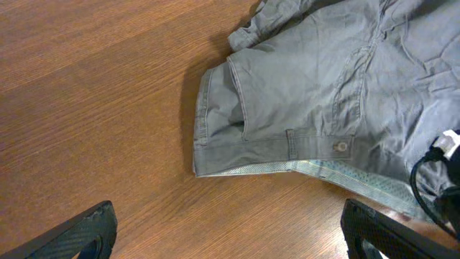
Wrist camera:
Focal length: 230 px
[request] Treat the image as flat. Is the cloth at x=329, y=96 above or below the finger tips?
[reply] above
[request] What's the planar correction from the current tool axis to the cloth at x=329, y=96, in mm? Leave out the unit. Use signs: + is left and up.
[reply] (-160, -46)
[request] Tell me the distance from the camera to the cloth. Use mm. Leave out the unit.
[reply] 377
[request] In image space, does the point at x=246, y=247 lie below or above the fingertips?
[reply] below
